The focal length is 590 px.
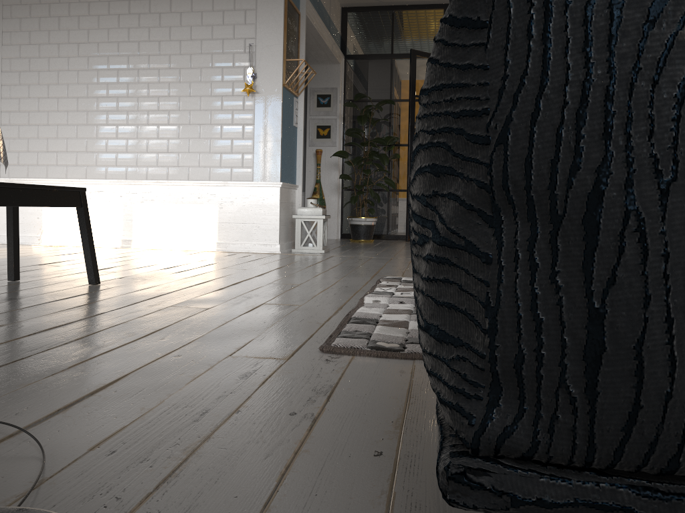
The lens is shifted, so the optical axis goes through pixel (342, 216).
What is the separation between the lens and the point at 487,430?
0.41m

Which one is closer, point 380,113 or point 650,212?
point 650,212

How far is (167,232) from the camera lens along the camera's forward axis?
5112mm

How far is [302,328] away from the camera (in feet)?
6.15

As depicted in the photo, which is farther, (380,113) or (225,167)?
(380,113)

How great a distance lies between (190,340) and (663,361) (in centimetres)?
150

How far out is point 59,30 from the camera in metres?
5.24

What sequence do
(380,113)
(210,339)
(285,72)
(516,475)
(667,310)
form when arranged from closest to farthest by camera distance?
(667,310) < (516,475) < (210,339) < (285,72) < (380,113)

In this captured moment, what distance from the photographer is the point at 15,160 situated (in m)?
5.32

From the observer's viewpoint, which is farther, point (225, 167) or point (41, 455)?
point (225, 167)

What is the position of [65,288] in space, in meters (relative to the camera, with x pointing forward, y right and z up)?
(2.67, -1.25, -0.33)

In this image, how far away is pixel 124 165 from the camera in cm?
515

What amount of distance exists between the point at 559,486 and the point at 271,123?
469cm

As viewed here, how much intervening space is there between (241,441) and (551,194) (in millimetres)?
756

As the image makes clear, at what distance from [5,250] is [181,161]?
152 cm

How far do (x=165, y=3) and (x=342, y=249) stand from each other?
2.67 meters

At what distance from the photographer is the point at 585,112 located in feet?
1.24

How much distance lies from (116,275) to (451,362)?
303cm

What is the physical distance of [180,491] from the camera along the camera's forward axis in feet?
2.60

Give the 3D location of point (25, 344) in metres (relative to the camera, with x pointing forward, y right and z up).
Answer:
(1.60, -0.86, -0.35)

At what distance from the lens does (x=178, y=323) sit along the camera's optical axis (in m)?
1.92

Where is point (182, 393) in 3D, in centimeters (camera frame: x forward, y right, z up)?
(121, -33, -36)

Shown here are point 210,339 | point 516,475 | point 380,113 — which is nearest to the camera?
point 516,475
